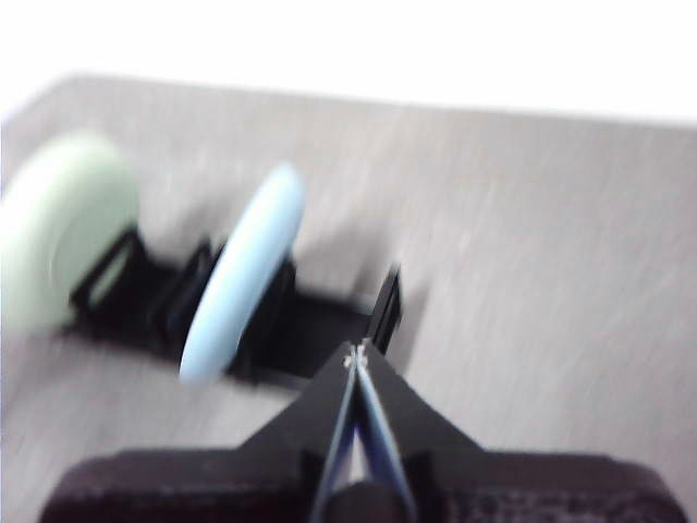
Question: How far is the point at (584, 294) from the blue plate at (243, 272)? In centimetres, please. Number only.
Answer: 34.9

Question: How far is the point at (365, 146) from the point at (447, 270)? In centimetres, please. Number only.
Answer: 25.6

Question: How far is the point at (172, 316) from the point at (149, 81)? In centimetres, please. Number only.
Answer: 62.9

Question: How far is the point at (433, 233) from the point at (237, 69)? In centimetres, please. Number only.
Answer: 50.8

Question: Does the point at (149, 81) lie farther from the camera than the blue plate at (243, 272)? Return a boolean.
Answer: true

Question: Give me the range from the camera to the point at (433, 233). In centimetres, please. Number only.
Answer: 58.6

